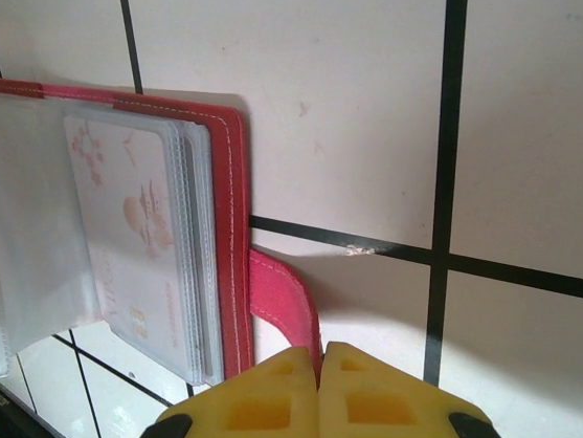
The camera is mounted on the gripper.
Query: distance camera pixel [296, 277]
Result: Somewhere near 12 centimetres.
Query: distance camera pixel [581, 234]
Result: Somewhere near 7 centimetres.
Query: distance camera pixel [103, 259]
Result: Somewhere near 16 centimetres.
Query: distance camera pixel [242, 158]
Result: Somewhere near 11 centimetres.
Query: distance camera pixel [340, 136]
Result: Somewhere near 10 centimetres.
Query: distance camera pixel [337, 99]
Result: Somewhere near 9 centimetres.
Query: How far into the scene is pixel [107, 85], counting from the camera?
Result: About 14 centimetres.
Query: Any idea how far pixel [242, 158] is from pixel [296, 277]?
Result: Roughly 4 centimetres in a straight line.
